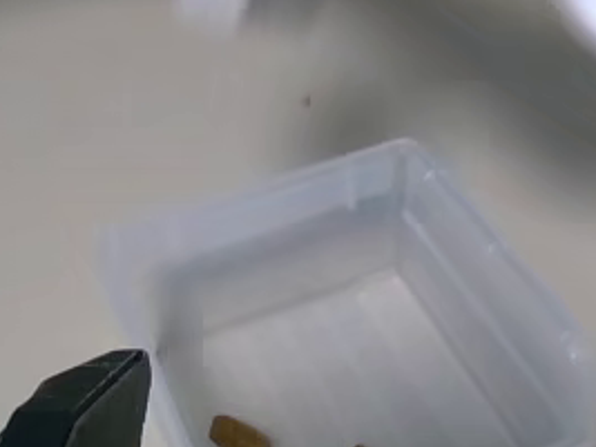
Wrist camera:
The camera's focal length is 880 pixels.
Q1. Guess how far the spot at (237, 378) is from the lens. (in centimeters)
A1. Maybe 27.2 centimeters.

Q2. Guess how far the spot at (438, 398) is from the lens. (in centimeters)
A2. Maybe 26.3 centimeters.

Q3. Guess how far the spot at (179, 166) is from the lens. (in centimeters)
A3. Maybe 35.9 centimeters.

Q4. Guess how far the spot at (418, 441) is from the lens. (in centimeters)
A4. Maybe 25.1 centimeters.

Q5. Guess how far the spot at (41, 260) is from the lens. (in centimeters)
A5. Maybe 31.8 centimeters.

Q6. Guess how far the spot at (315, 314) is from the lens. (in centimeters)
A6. Maybe 29.1 centimeters.

